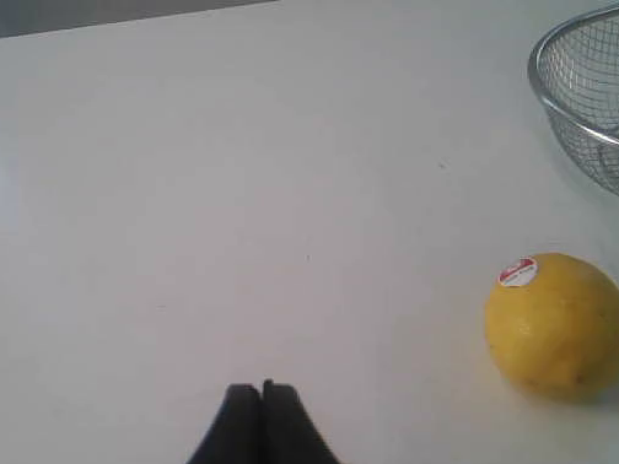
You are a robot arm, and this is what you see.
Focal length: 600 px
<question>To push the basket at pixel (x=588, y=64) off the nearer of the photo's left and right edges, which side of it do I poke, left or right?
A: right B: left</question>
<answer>B</answer>
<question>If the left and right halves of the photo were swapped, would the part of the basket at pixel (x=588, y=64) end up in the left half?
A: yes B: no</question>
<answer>A</answer>
